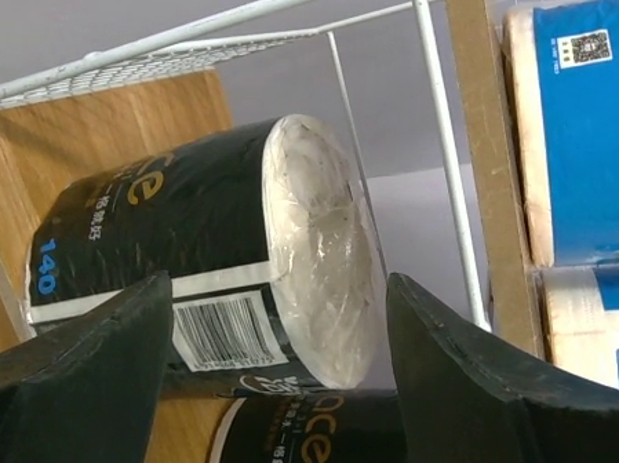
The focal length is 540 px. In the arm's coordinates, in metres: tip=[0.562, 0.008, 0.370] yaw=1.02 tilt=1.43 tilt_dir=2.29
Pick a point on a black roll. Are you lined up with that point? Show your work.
Black roll: pixel (204, 250)
Going straight down, the gripper lands at: (250, 287)
Gap right in the picture ~ -0.003 m
Gap up in the picture ~ 0.013 m
Picture right, in the arm's axes = (cos(yaw), sin(yaw)) = (cos(1.02), sin(1.02)) = (0.523, 0.852)
Picture up, in the arm's axes = (-sin(yaw), cos(yaw)) = (-0.852, 0.523)
Move = gap right * picture right + gap up * picture up = -0.003 * (0.523, 0.852) + 0.013 * (-0.852, 0.523) = (-0.013, 0.004) m
New position = tip + move = (0.562, 0.008) + (-0.013, 0.004) = (0.549, 0.012) m
Distance to move = sqrt((-0.013)**2 + 0.004**2) = 0.014 m
Lined up (within 0.02 m)? 0.014 < 0.02, so yes
